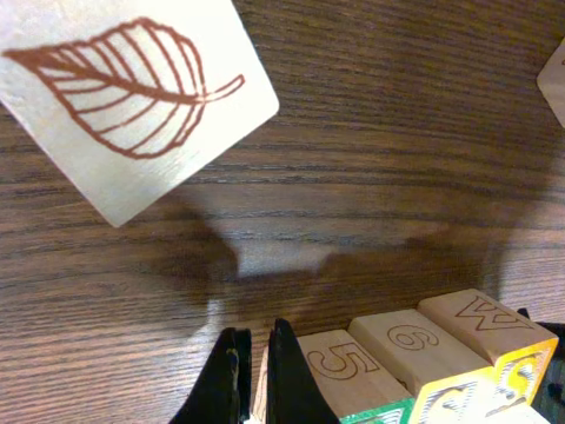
Comparing how far the leaf drawing near column 123, row 100 and pixel column 459, row 158 are from the camera, the nearer is the leaf drawing near column 123, row 100.
The segment joining the leaf drawing near column 123, row 100 and pixel column 450, row 389 has a length of 11.3 centimeters.
From the viewpoint, pixel column 441, row 259 is farther than pixel column 450, row 389 by approximately 3.1 centimeters.
The camera sees pixel column 145, row 249 at a depth of 8.8 centimeters.
